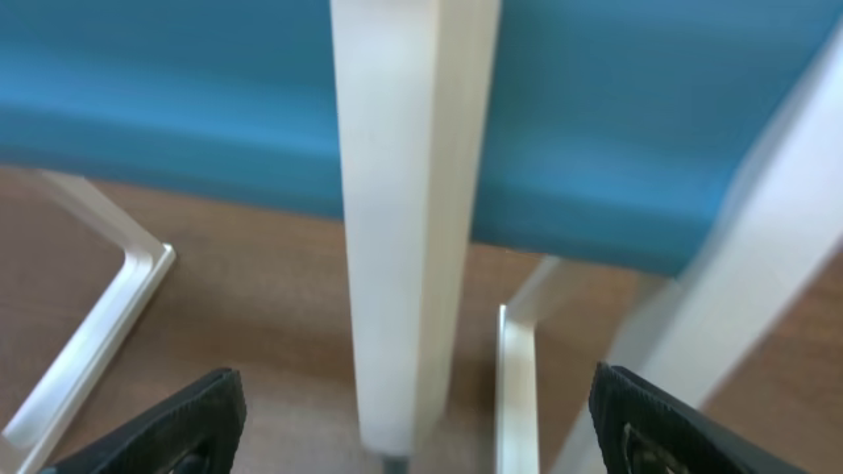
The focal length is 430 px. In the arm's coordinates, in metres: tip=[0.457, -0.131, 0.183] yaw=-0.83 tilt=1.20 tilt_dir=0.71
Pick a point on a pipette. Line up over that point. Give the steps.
Pipette: pixel (410, 225)
Going straight down, the gripper lands at: (414, 418)
Gap right in the image ≈ -0.007 m
Gap up in the image ≈ 0.020 m
Image right, in the arm's axes = (cos(yaw), sin(yaw)) = (cos(-0.83), sin(-0.83)) = (0.675, -0.738)
Image up, in the arm's axes = (-sin(yaw), cos(yaw)) = (0.738, 0.675)
Move = gap right × image right + gap up × image up = -0.007 × (0.675, -0.738) + 0.020 × (0.738, 0.675) = (0.010, 0.019) m
Target = tip + move = (0.457, -0.131) + (0.010, 0.019) = (0.467, -0.112) m
Distance to move = √(0.010² + 0.019²) = 0.021 m
Lined up already (within 0.02 m)? 0.021 ≥ 0.02, so no
